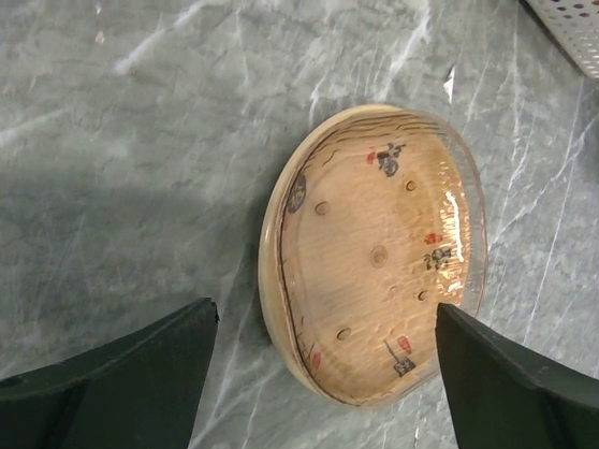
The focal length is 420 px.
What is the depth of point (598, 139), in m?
0.454
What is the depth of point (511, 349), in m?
0.098
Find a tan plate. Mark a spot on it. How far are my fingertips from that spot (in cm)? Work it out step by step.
Where the fingertips would meet: pixel (325, 310), depth ≈ 14.9 cm
Tan plate: pixel (373, 228), depth ≈ 22.9 cm
Ahead = object depth - fingertip depth = 22.9 - 14.9 = 8.0 cm
Right of the fingertips ≈ 2.3 cm
Down from the fingertips ≈ -3.5 cm
Distance = sqrt(ahead^2 + right^2 + down^2) = sqrt(8.0^2 + 2.3^2 + (-3.5)^2) = 9.0 cm
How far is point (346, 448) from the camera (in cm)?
23.9
